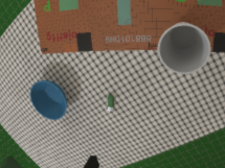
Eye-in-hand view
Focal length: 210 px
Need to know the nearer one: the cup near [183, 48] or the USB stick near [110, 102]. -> The cup
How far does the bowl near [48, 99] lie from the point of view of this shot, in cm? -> Approximately 55.8 cm
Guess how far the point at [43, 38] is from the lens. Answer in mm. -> Approximately 489 mm
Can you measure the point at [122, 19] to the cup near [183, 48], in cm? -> Approximately 13.7 cm
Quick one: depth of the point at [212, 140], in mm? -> Approximately 1232 mm
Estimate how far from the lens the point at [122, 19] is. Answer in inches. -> Approximately 16.4 in
